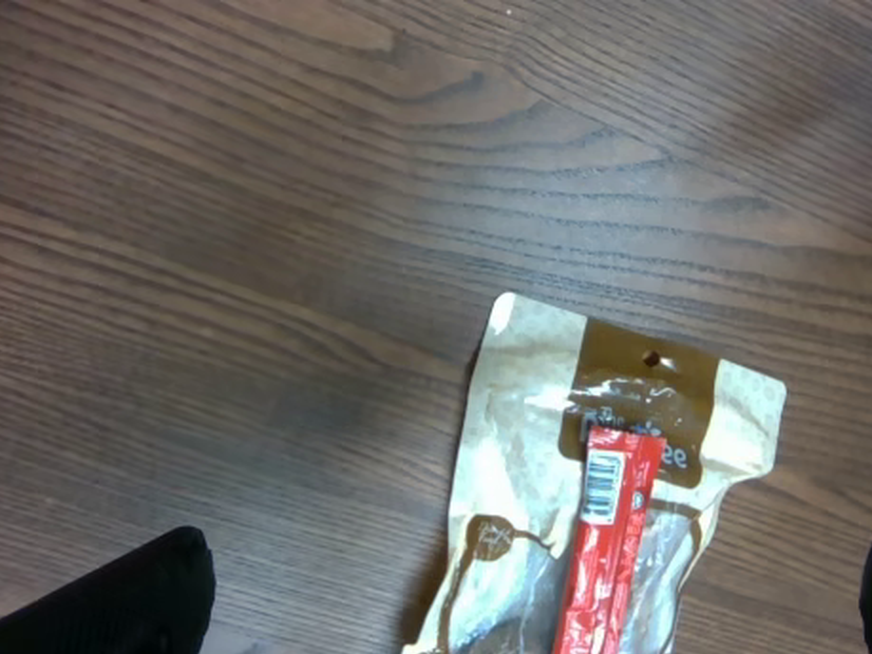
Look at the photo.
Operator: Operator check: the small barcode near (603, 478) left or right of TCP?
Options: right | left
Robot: right
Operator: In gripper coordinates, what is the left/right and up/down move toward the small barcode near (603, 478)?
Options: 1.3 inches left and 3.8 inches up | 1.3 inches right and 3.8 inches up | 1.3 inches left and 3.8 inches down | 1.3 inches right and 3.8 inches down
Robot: 1.3 inches right and 3.8 inches down
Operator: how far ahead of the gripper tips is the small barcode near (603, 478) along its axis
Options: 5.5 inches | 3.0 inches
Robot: 5.5 inches
